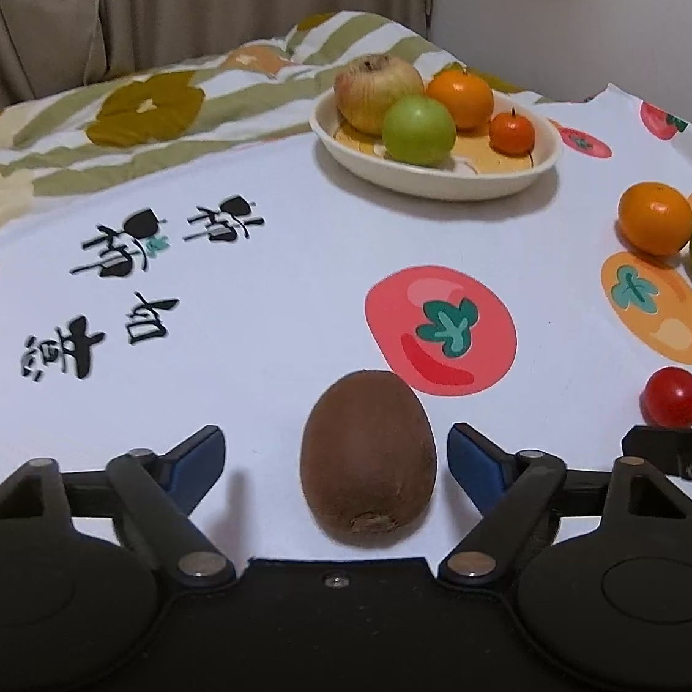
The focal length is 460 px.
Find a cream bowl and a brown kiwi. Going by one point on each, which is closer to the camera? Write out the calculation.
Cream bowl: at (466, 183), depth ≈ 26.4 cm
Brown kiwi: at (368, 459), depth ≈ 14.6 cm
Compare the depths: 14.6 < 26.4
Closer to the camera: brown kiwi
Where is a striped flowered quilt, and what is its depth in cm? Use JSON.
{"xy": [38, 150], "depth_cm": 74.3}
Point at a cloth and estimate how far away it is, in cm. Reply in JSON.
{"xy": [252, 303], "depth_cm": 23.9}
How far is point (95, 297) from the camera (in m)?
0.245
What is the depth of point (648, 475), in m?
0.080
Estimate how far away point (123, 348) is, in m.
0.220
